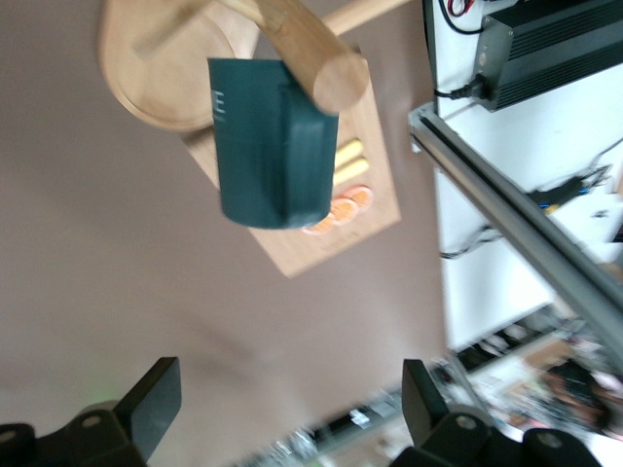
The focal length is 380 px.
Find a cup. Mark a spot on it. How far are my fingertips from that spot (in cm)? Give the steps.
Where the fingertips would meet: pixel (290, 380), depth: about 16.4 cm
Cup: pixel (268, 146), depth: about 18.6 cm
Ahead = object depth - fingertip depth = 18.6 - 16.4 = 2.2 cm
Right of the fingertips: about -1.3 cm
Down from the fingertips: about -10.7 cm
Straight-line distance = sqrt(ahead^2 + right^2 + down^2) = sqrt(2.2^2 + (-1.3)^2 + (-10.7)^2) = 11.0 cm
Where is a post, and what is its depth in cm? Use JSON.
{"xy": [316, 58], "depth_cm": 14.3}
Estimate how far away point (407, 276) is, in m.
0.912
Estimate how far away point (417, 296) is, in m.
1.011
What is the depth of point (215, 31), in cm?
37.2
